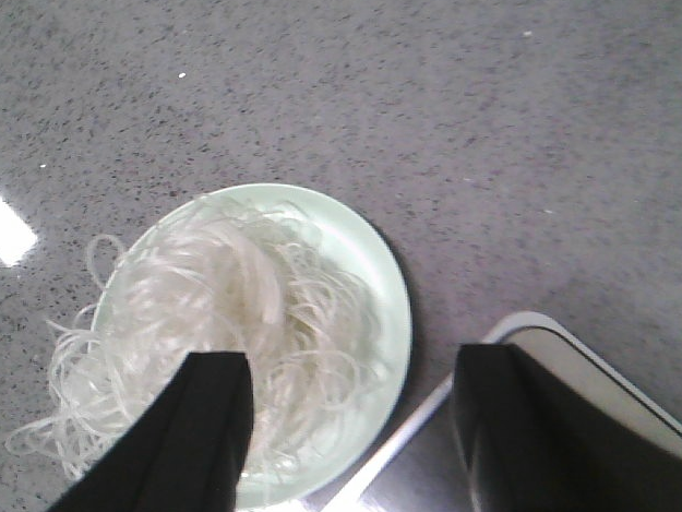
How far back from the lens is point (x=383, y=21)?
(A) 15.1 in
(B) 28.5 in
A
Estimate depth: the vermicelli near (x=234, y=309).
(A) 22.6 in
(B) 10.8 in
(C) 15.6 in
B
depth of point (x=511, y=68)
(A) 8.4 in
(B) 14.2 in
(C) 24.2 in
B
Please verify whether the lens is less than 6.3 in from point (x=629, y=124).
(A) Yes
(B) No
B
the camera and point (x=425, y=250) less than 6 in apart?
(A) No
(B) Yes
A
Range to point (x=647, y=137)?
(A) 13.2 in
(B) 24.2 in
A
